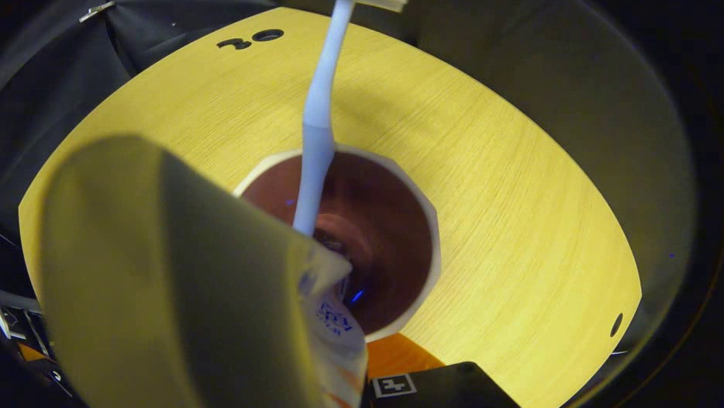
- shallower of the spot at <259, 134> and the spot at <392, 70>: The spot at <259, 134>
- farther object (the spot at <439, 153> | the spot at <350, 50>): The spot at <350, 50>
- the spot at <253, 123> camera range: 232mm
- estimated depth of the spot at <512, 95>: 255mm
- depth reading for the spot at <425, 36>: 262mm
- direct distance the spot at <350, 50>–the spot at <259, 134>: 199mm
